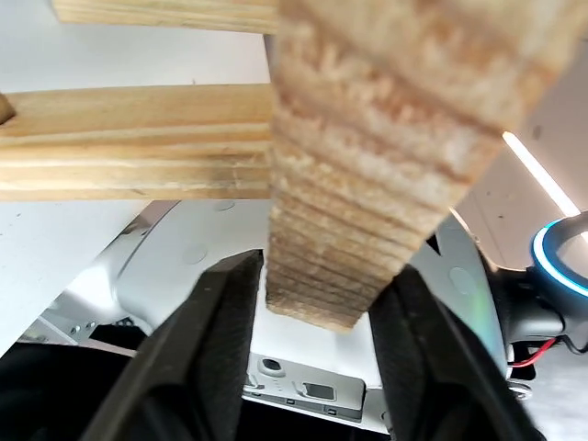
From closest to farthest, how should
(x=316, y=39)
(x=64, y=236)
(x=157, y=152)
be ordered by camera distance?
(x=316, y=39), (x=157, y=152), (x=64, y=236)

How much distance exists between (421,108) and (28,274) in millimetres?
284

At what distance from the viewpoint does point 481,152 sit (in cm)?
4.5

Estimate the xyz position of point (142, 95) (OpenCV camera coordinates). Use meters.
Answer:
(-0.061, -0.055, 0.108)

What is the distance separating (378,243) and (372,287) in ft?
0.055

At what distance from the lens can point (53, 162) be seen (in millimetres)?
91

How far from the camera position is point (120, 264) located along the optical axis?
0.256m

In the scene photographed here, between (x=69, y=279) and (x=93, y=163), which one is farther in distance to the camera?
(x=69, y=279)

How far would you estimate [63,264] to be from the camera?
23.6cm

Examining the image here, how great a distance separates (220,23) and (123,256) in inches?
8.30

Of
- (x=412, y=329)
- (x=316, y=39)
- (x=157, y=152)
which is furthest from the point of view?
(x=157, y=152)

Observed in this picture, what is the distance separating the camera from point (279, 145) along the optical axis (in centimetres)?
5.0

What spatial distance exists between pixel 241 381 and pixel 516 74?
0.084 m

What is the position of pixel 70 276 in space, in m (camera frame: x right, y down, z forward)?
(-0.201, 0.033, 0.243)

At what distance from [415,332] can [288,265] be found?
34 mm

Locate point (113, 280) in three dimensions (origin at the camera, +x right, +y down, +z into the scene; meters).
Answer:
(-0.170, 0.039, 0.253)

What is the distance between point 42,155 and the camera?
90mm

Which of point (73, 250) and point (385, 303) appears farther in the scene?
point (73, 250)

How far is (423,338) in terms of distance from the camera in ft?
0.197

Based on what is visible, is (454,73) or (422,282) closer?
(454,73)

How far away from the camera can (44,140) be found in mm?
91

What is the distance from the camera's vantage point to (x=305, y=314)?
9.6 centimetres
